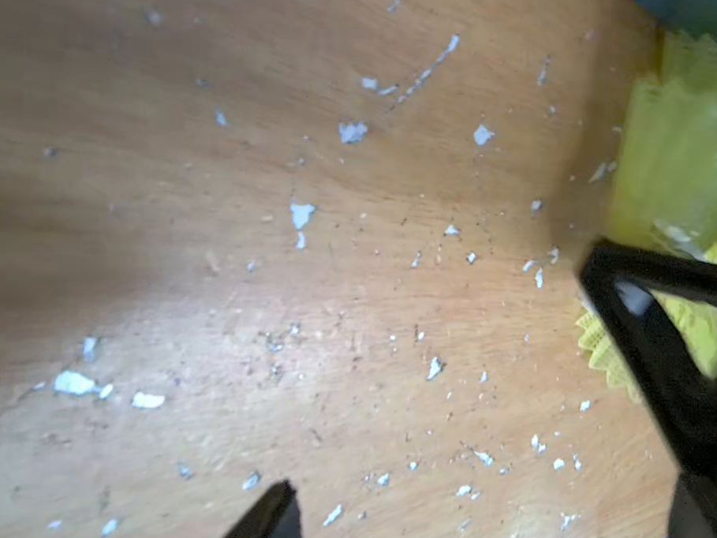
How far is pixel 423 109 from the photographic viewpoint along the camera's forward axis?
161 millimetres

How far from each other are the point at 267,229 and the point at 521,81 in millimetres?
100

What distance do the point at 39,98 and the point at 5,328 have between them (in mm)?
44

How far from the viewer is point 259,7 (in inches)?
5.09

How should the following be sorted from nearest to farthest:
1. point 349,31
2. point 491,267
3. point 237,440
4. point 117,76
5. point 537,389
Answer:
point 117,76
point 349,31
point 237,440
point 491,267
point 537,389

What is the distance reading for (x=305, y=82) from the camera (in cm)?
14.0

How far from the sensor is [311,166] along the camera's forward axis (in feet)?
0.488

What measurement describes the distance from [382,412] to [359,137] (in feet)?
0.294

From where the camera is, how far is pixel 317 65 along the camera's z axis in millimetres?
140

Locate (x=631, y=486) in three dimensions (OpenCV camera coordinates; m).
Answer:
(0.174, 0.130, 0.327)

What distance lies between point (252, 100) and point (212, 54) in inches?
0.52

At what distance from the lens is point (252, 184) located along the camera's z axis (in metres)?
0.143

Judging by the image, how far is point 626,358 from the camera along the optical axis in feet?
0.520

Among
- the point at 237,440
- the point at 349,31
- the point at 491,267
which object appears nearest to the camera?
the point at 349,31

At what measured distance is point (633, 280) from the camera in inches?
6.34

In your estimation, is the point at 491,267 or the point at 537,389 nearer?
the point at 491,267

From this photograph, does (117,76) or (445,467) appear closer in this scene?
(117,76)

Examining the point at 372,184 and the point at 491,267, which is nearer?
the point at 372,184

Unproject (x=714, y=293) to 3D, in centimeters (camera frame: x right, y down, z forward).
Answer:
(10.6, 0.8, 14.2)

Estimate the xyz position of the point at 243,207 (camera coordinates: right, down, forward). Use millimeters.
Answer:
(-28, -15, 143)

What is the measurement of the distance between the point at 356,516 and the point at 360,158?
118 millimetres

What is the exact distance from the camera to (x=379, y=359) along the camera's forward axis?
18.2cm

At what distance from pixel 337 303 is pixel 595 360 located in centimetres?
15.1
